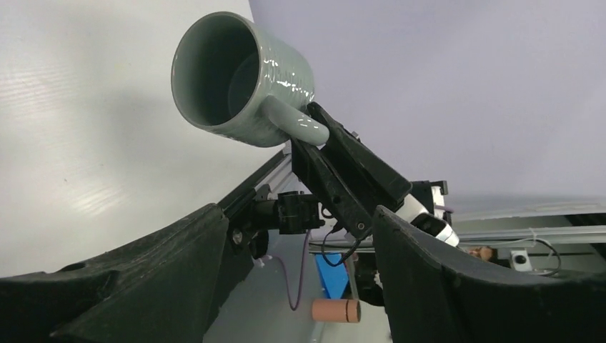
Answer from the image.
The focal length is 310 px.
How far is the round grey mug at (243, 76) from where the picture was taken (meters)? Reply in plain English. The round grey mug at (243, 76) has a depth from the camera of 0.287 m.
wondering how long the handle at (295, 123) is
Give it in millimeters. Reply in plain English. In real life, the handle at (295, 123) is about 55 mm long.
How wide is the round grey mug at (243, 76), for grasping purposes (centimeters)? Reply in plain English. The estimated width of the round grey mug at (243, 76) is 8.0 cm.
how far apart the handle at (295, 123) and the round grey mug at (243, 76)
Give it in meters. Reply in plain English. A straight line from the handle at (295, 123) to the round grey mug at (243, 76) would be 0.103 m long.
